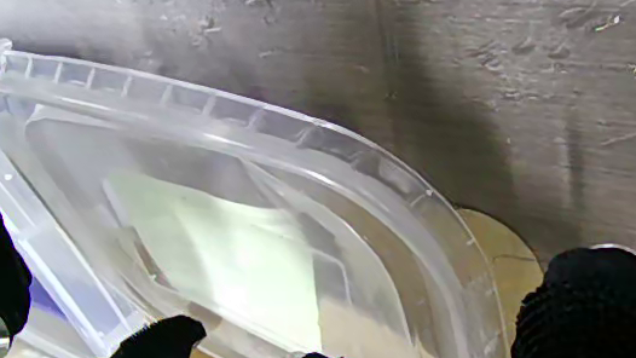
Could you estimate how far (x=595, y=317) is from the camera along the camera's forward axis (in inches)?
3.66

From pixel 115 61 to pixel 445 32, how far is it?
16.9cm

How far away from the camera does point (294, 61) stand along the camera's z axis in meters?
0.223

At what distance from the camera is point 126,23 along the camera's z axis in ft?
0.902

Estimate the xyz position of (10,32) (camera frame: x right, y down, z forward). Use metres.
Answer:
(-0.134, -0.064, 0.345)

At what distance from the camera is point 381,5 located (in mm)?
185

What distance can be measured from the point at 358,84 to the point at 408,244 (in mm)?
67

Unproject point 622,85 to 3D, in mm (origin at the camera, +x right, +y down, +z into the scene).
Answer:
(71, -23, 148)

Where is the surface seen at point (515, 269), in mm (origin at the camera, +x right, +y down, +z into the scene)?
(59, 27, 191)

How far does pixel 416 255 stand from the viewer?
0.159 metres

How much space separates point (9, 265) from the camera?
0.220m

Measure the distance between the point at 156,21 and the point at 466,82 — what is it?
128 mm

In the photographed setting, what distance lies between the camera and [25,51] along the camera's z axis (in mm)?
346

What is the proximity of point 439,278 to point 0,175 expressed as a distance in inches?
7.74

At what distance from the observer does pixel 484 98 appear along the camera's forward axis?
178mm

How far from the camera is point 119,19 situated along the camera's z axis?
0.907ft

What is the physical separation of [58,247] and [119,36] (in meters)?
0.087

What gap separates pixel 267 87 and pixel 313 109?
2.0 cm
